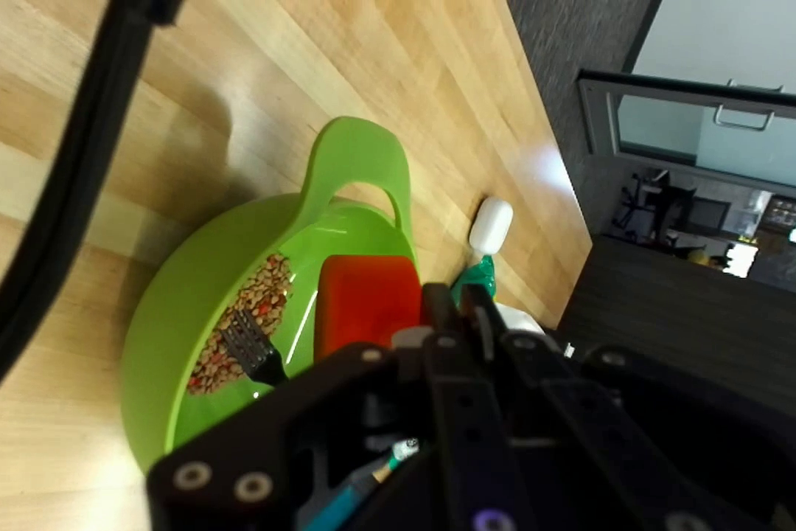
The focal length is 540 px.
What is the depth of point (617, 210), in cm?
545.4
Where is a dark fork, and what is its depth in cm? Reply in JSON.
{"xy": [248, 345], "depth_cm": 33.3}
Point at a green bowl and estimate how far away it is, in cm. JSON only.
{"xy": [158, 353], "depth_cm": 21.9}
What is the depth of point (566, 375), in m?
0.11
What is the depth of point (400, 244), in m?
0.32
